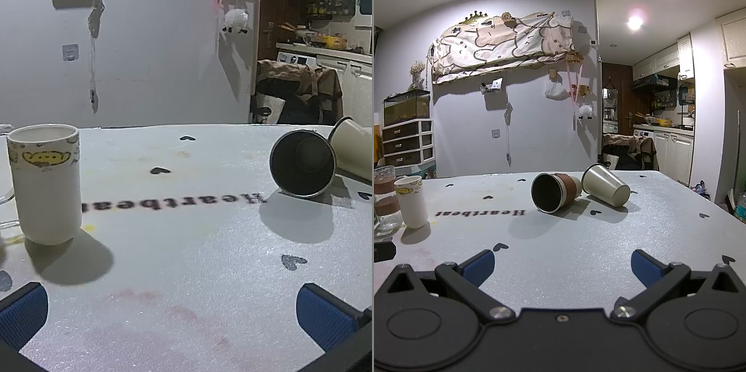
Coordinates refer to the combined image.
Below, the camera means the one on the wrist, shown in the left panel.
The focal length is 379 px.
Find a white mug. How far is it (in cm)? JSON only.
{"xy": [45, 183], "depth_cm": 30.4}
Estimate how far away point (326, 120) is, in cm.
153.6
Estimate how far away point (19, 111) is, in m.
1.246
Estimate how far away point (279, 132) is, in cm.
74.9
